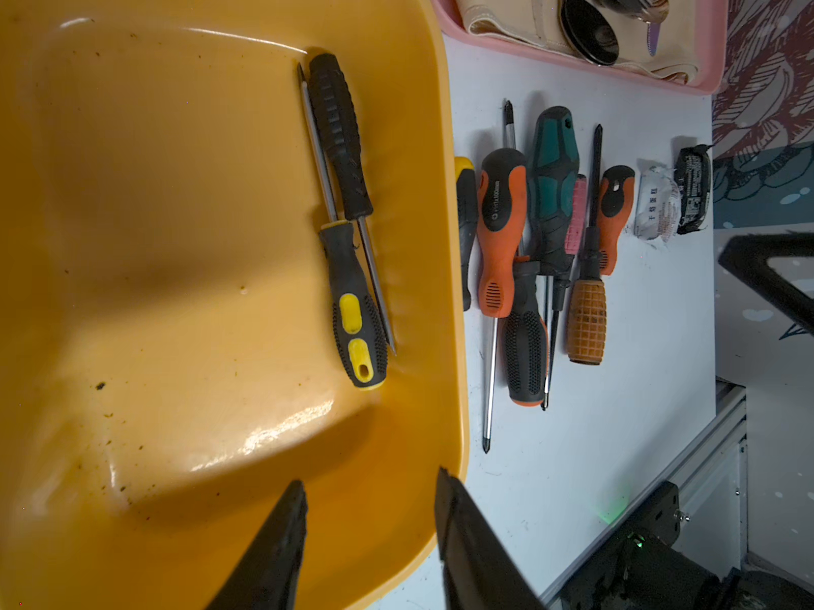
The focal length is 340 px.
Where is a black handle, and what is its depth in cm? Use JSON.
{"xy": [524, 329], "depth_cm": 23.0}
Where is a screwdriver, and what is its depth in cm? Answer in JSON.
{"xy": [331, 98], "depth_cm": 16.0}
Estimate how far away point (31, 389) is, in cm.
11.6
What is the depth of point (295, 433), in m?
0.184
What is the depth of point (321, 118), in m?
0.163
